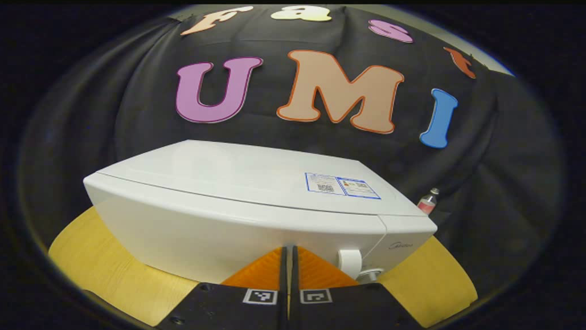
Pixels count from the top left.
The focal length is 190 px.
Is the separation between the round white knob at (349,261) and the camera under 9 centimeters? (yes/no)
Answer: No
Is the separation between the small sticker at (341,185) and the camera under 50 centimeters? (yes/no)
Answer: Yes
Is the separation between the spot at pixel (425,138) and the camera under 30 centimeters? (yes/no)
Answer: No
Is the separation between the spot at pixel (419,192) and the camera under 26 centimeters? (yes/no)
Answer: No
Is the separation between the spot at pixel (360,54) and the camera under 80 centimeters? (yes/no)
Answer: Yes
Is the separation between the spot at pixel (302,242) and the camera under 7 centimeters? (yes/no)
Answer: No
